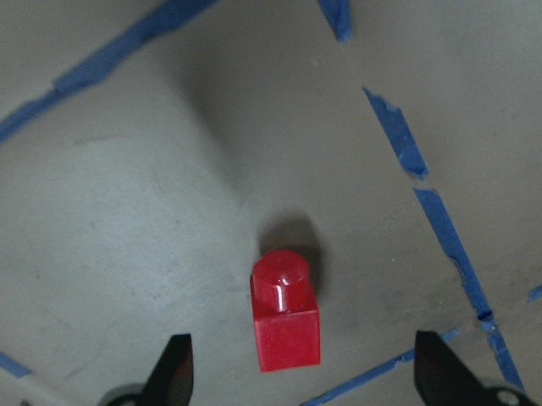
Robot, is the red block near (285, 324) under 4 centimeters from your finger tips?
yes
